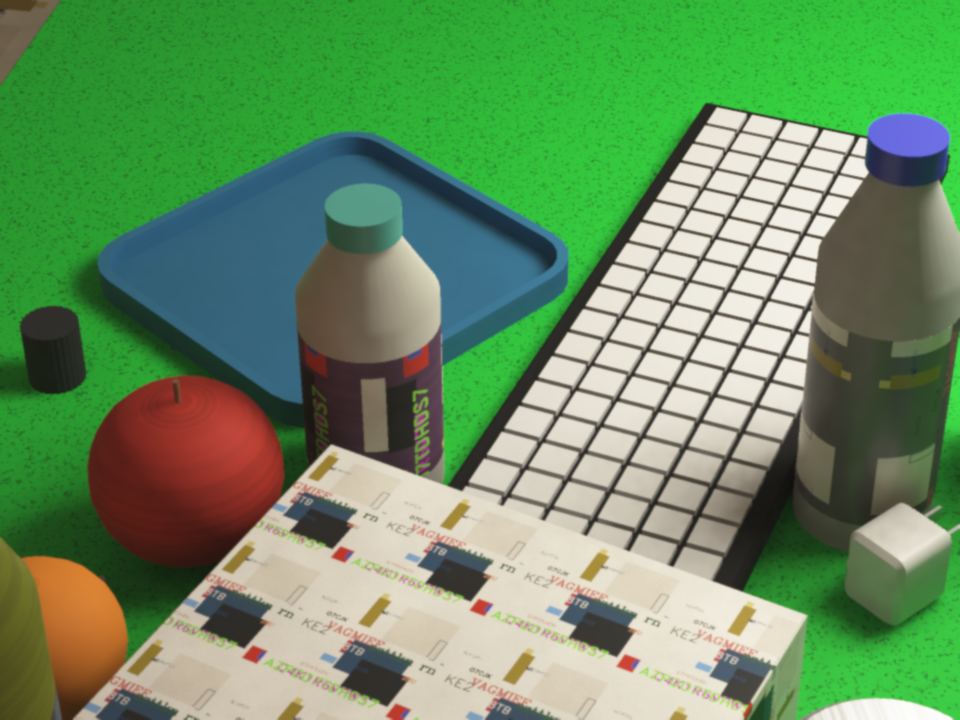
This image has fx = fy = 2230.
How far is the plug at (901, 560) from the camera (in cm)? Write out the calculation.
Physical size ≈ 4.7 cm
Edge pixels: (849, 595), (946, 531)
Apparent size = √((946 − 849)² + (595 − 531)²) = 116 px
Distance = focal length × physical size / apparent size = 2230 × 4.7 / 116 = 90.4 cm
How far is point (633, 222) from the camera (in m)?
1.077
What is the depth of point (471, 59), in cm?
122.9
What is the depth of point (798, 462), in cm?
91.6
